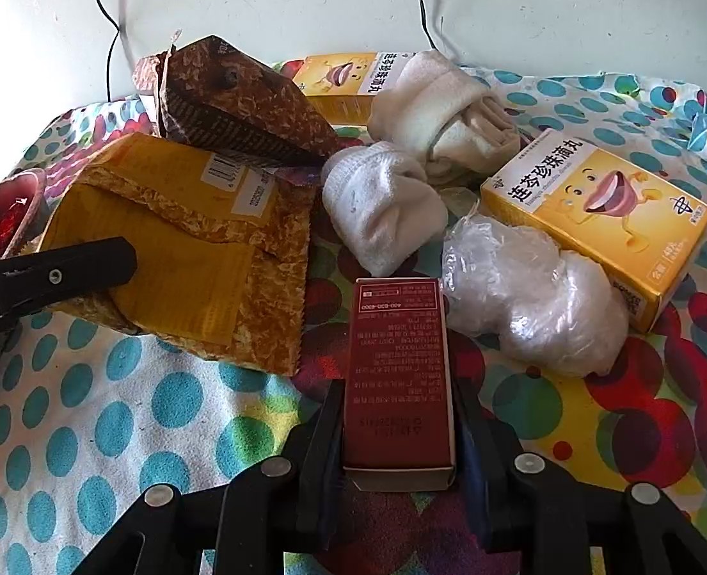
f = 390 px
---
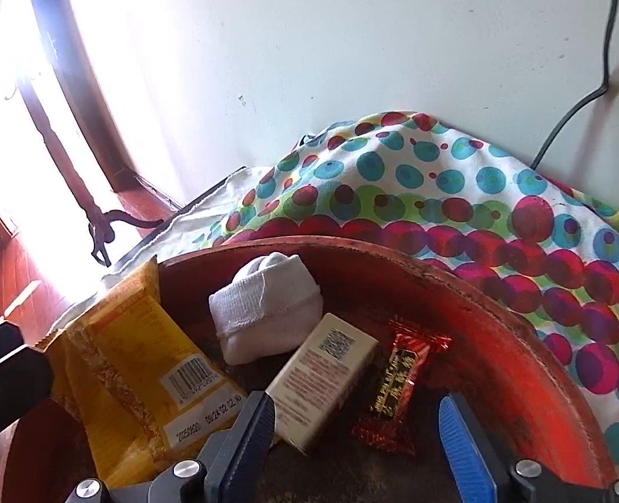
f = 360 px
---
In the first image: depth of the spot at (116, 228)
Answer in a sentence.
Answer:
The camera sees the spot at (116, 228) at a depth of 13.4 centimeters.
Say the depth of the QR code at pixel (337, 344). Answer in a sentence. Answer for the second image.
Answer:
From where the picture was taken, the QR code at pixel (337, 344) is about 15.9 centimeters away.
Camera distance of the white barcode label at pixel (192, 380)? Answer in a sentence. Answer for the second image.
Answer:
The distance between the lens and the white barcode label at pixel (192, 380) is 15.4 centimeters.
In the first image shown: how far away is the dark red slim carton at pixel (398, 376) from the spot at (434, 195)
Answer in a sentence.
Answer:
The real-world distance between the spot at (434, 195) and the dark red slim carton at pixel (398, 376) is approximately 7.3 centimeters.
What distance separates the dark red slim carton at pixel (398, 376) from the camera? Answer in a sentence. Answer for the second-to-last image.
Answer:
The estimated depth of the dark red slim carton at pixel (398, 376) from the camera is 10.3 centimeters.
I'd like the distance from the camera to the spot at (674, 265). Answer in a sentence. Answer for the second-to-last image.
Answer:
Seen from the camera, the spot at (674, 265) lies at a depth of 9.7 centimeters.
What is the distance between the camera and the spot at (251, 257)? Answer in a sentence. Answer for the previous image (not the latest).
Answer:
The picture puts the spot at (251, 257) at a depth of 15.7 centimeters.
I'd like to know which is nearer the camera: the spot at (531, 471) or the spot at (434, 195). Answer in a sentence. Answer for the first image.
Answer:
Between the spot at (531, 471) and the spot at (434, 195), the one closer to the camera is the spot at (531, 471).
